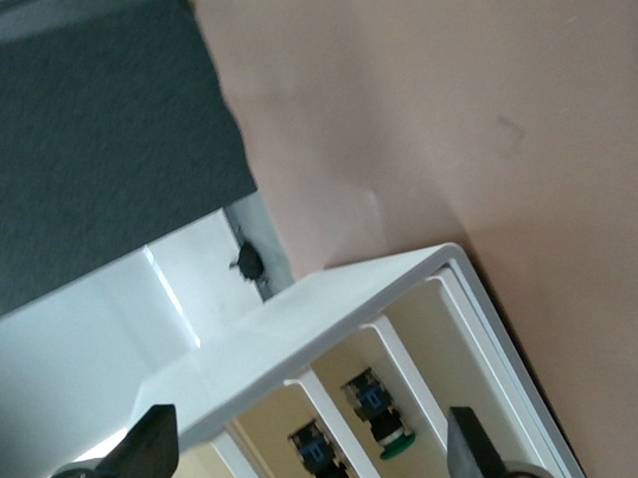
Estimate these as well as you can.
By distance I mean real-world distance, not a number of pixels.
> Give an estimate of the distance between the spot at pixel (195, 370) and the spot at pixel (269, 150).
Approximately 0.312 m.
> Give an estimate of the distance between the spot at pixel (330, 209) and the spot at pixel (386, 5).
Approximately 0.272 m.
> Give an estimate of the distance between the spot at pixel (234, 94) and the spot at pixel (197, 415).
Approximately 0.474 m.
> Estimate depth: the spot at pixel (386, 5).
Approximately 0.312 m.
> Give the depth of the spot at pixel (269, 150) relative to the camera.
Approximately 0.628 m.
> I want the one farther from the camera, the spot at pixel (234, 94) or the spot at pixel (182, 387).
The spot at pixel (234, 94).
